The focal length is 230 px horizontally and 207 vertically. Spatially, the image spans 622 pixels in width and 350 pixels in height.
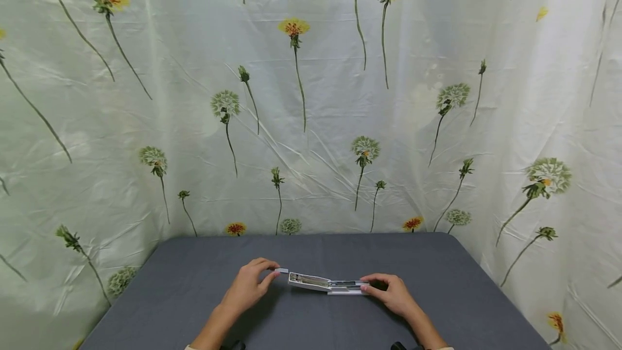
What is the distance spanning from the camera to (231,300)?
0.465 m

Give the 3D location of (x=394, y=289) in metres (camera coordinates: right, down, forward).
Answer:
(0.190, 0.303, 0.541)

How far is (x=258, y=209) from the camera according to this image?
762mm

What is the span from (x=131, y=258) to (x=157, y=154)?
332mm

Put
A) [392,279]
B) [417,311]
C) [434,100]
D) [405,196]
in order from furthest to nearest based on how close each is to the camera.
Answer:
[405,196]
[434,100]
[392,279]
[417,311]

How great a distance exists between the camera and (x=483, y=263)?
26.11 inches

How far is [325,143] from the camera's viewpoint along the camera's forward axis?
65.7cm

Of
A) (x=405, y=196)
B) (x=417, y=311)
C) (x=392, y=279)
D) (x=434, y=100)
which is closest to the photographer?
(x=417, y=311)

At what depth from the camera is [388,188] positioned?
0.726 meters

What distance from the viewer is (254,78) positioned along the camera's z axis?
0.569m

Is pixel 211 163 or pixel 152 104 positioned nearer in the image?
pixel 152 104

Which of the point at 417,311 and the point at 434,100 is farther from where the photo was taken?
the point at 434,100

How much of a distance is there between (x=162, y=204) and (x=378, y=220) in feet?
2.330

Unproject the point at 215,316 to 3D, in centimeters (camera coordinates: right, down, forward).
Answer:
(-19.5, 30.9, 44.9)

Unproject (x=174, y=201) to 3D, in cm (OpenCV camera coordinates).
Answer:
(-44.4, 9.2, 72.2)

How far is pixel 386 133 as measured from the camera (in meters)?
0.639

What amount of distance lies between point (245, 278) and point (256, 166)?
1.108 feet

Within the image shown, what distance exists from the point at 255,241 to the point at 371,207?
16.51 inches

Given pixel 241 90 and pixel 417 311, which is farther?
pixel 241 90

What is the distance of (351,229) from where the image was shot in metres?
0.809

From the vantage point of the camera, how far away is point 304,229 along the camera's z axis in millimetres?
801

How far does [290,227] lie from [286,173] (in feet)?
0.755

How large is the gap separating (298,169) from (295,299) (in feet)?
1.285
